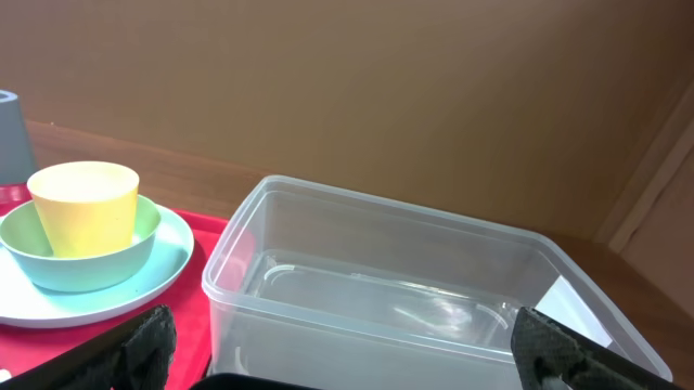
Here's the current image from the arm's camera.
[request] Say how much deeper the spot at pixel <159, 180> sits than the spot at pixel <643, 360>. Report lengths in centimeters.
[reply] Roughly 26.3cm.
